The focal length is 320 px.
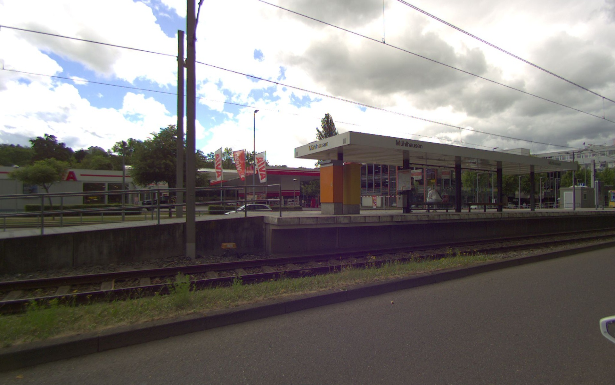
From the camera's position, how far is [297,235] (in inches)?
385

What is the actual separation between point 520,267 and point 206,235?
771cm

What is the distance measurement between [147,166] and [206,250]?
63.5 ft

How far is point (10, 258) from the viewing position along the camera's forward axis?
6785mm

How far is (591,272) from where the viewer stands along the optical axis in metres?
6.45

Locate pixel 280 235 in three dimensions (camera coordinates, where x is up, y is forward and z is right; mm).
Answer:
(-1189, 9554, -885)

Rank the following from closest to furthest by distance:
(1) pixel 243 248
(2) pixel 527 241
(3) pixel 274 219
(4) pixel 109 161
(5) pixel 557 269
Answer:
1. (5) pixel 557 269
2. (3) pixel 274 219
3. (1) pixel 243 248
4. (2) pixel 527 241
5. (4) pixel 109 161

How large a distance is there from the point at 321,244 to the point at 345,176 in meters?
3.42

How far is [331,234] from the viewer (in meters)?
10.4

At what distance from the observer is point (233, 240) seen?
9176mm

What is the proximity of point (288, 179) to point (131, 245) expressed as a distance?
41.1 meters

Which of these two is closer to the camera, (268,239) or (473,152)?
(268,239)

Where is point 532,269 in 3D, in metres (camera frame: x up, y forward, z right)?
(-1.50, 6.54, 4.63)

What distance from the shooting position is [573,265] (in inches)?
277

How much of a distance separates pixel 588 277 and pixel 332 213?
6.31 m

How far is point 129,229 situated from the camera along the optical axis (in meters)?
7.93

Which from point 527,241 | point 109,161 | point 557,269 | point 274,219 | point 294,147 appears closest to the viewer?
point 557,269

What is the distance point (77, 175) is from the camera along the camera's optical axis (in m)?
33.4

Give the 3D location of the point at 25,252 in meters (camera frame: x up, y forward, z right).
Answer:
(-1.22, 6.91, -6.24)

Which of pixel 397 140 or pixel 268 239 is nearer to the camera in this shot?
pixel 268 239

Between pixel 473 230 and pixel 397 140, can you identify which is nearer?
pixel 397 140

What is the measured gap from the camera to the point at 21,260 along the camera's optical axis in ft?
22.7

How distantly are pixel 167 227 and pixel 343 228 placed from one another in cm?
543
